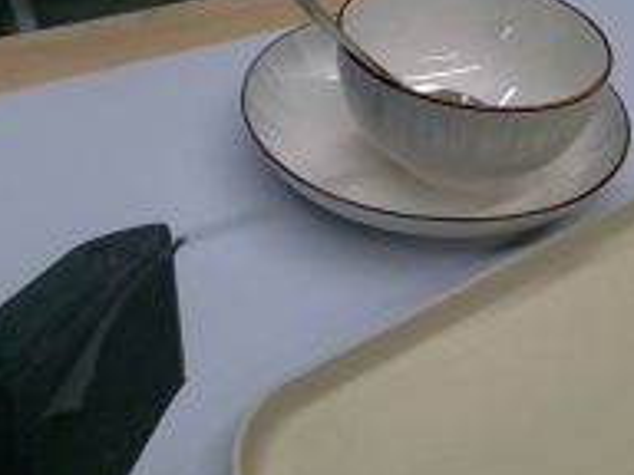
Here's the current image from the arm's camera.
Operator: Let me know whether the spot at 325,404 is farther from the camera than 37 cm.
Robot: no
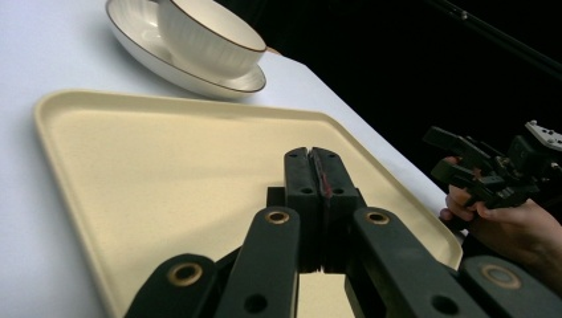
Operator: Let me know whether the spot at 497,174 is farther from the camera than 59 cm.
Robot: no
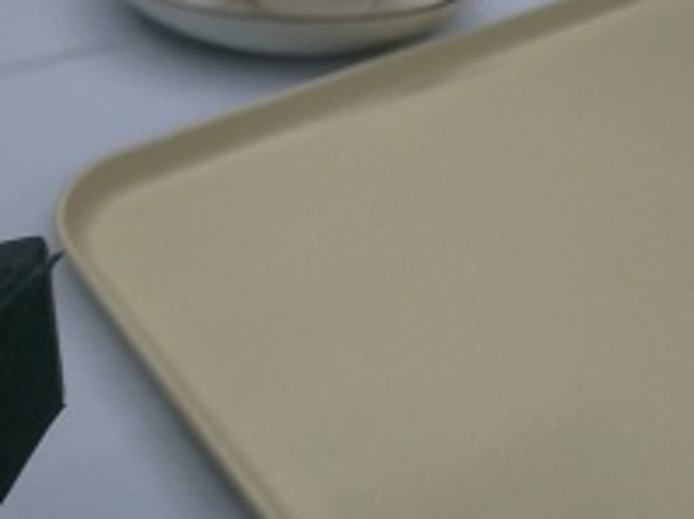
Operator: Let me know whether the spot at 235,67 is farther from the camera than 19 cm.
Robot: yes
